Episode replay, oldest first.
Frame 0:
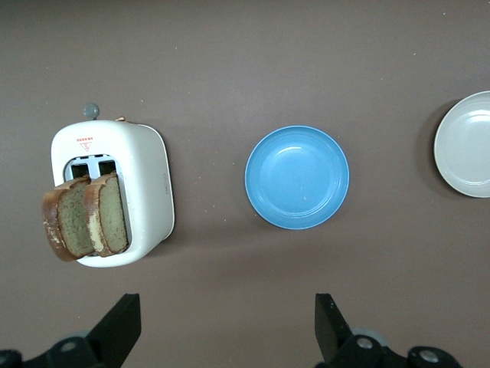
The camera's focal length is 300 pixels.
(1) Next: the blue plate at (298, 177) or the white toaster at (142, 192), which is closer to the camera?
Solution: The white toaster, by the look of it.
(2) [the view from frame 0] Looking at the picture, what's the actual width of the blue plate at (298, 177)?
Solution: roughly 20.0 centimeters
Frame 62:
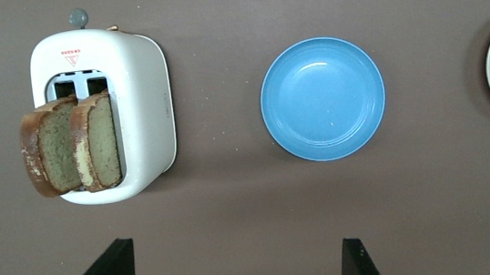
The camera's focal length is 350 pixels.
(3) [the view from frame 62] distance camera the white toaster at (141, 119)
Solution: 45.1 centimeters.
